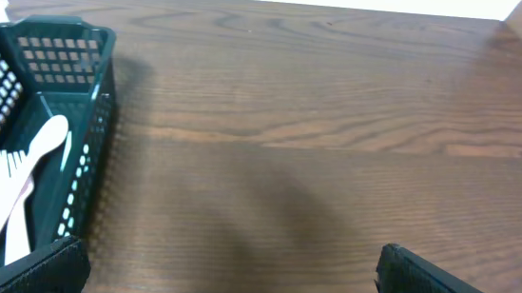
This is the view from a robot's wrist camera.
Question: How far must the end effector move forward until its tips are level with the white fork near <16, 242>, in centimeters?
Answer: about 12.4 centimeters

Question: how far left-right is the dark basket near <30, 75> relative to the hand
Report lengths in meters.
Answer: left 0.230 meters

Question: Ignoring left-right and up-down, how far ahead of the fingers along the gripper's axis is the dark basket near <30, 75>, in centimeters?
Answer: about 28.1 centimeters

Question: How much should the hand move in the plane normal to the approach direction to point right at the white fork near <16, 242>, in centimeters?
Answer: left 17.6 centimeters, then down 10.1 centimeters

